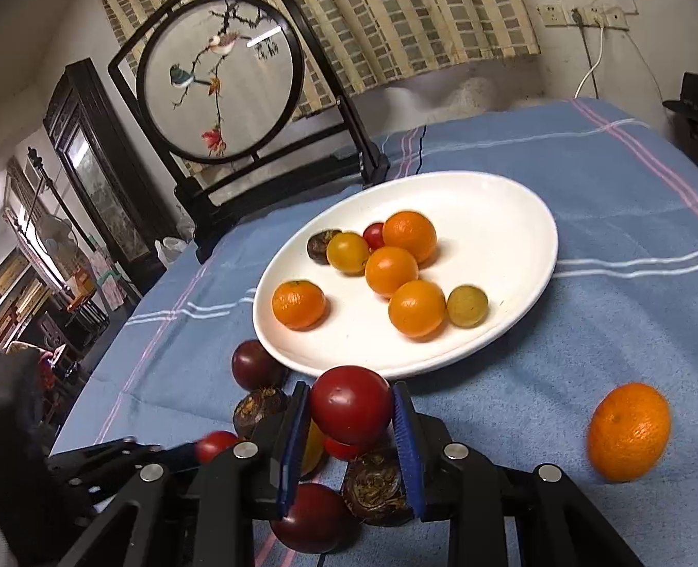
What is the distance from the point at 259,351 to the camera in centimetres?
22.2

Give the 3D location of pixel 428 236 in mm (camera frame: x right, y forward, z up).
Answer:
(62, 241, 37)

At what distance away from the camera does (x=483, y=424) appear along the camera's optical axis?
14.6 centimetres

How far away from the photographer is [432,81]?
883mm

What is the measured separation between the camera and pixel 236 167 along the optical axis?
19.43 inches

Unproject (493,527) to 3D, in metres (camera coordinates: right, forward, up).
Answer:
(0.029, 0.045, -0.048)

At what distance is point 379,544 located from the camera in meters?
0.116

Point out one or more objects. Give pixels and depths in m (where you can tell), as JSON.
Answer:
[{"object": "white plate", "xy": [504, 201], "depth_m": 0.254}, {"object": "round framed bird screen", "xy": [221, 80], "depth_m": 0.389}, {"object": "single orange", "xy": [629, 432]}, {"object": "blue striped cloth", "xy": [633, 320]}, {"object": "dark red plum", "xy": [350, 404], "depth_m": 0.110}]

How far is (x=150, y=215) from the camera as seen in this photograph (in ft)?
4.546

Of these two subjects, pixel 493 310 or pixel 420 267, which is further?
pixel 420 267

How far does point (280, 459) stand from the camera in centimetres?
7.2

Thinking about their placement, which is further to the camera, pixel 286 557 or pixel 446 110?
pixel 446 110

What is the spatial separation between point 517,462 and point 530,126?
503mm

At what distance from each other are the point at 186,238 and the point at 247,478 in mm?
1773

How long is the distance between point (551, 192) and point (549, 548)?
0.326 metres

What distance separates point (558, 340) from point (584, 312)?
3.0 centimetres

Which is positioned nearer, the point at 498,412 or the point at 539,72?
the point at 498,412

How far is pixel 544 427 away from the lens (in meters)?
0.128
